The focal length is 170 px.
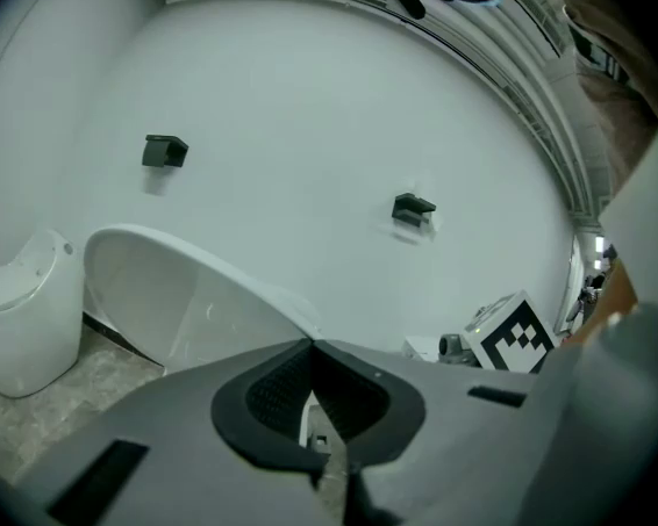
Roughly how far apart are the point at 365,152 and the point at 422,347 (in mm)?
904

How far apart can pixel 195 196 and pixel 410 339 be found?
3.745 feet

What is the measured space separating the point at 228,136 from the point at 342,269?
77.4 cm

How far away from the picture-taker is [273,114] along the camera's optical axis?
60.0 cm

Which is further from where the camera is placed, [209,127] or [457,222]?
[457,222]

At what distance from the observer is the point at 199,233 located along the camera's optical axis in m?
0.610

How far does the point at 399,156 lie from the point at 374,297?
2.285ft

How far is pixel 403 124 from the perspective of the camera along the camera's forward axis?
2.408ft

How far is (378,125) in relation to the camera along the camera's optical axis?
706mm

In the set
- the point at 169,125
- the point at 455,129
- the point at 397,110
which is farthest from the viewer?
the point at 455,129

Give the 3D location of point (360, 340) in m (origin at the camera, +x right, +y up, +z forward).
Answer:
(0.162, -0.386, 0.833)

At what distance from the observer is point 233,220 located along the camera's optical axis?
0.635 meters

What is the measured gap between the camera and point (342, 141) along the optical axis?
683 millimetres

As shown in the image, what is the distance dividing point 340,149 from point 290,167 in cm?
23.9

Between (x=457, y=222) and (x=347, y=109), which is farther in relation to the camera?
(x=457, y=222)

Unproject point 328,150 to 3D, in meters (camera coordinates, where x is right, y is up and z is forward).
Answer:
(0.005, 0.487, 0.676)

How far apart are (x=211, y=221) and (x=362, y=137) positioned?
0.767 meters

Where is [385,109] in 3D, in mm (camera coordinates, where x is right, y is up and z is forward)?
(307, 776, 702)

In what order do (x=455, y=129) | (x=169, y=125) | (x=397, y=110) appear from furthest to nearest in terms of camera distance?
(x=455, y=129) > (x=397, y=110) > (x=169, y=125)

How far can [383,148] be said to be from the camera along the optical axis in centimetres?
72.6

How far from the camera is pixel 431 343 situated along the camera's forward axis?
29.48 inches

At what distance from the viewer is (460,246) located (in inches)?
35.60
